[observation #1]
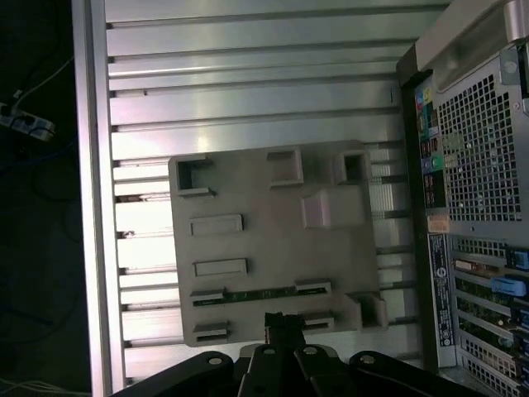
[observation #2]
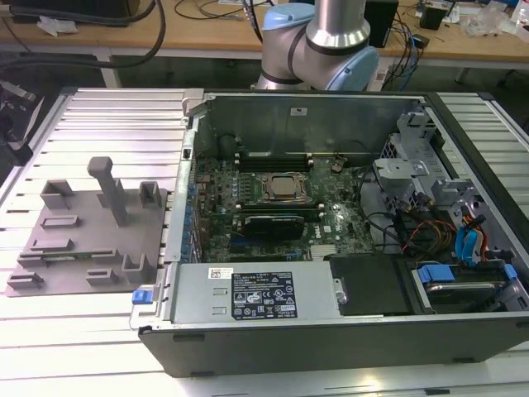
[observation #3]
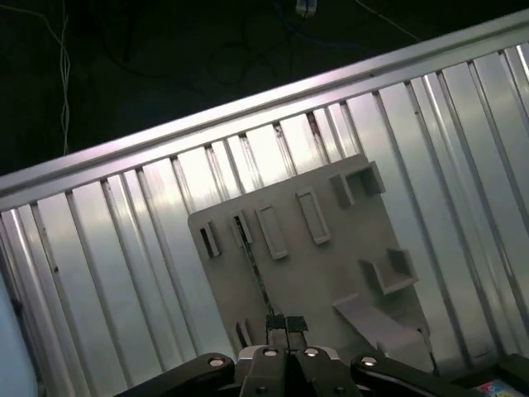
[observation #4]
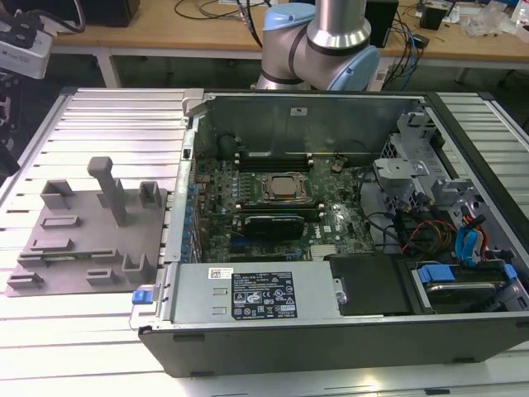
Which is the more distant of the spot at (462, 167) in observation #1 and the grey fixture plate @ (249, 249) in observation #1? The grey fixture plate @ (249, 249) in observation #1.
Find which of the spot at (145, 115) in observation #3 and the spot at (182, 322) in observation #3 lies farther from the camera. The spot at (145, 115) in observation #3.
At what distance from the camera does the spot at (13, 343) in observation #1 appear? 113.2 cm.
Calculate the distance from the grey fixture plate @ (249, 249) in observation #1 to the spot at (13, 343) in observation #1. 123.9 cm.
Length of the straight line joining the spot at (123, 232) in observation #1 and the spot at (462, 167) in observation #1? 34.7 cm.
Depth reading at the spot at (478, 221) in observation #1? 26.8 cm.
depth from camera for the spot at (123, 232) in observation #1 36.6 cm.
